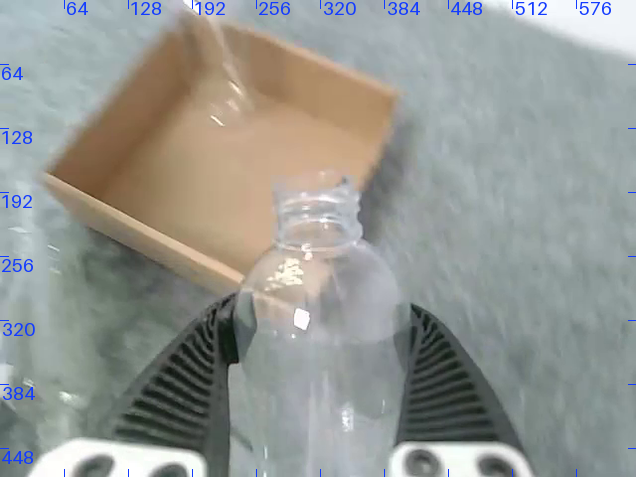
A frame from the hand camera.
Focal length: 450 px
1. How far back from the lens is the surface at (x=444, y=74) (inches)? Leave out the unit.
14.3
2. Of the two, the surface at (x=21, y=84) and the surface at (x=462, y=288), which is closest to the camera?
surface at (x=462, y=288)
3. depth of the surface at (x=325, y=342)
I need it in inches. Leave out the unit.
4.2
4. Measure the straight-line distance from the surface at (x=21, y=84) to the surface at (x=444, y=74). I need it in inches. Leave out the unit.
12.9
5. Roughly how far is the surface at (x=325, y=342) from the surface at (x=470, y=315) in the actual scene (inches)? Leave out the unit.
7.8
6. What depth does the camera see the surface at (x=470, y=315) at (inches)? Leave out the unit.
11.1
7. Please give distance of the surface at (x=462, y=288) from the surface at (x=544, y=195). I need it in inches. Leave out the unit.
3.9
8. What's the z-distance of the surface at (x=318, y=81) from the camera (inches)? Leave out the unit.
12.2
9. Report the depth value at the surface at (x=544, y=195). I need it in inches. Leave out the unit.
12.7
